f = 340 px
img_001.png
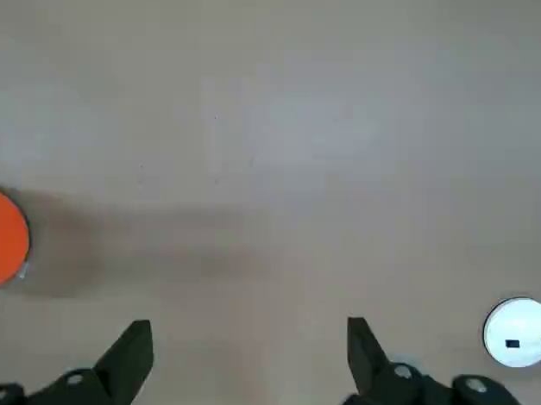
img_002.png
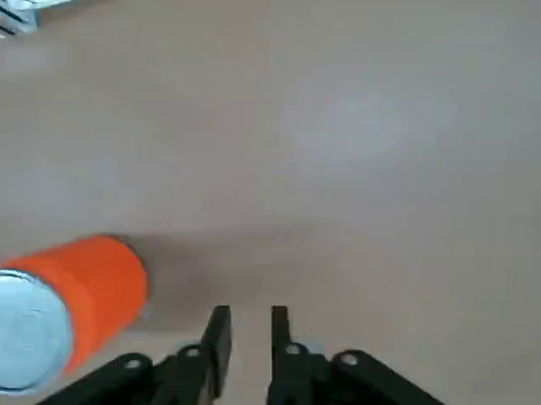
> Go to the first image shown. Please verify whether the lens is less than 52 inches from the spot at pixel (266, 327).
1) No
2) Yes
2
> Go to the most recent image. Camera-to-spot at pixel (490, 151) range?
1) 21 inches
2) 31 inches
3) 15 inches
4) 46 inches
1
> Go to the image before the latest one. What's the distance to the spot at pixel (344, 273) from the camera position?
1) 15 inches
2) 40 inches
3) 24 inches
3
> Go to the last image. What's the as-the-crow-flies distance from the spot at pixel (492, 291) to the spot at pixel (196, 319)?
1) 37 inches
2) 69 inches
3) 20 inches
3
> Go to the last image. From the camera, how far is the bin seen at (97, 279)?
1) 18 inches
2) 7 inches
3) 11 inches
1
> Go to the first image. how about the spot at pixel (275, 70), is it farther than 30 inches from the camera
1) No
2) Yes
1
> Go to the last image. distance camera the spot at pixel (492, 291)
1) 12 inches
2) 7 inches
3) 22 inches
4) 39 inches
3
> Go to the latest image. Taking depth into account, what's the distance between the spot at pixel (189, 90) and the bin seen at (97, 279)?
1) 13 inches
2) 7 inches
1
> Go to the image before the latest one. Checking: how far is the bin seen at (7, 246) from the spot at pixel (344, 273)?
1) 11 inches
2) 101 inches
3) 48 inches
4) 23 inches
4
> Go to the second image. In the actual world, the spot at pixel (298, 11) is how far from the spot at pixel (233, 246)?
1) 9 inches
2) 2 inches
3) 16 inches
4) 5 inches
3
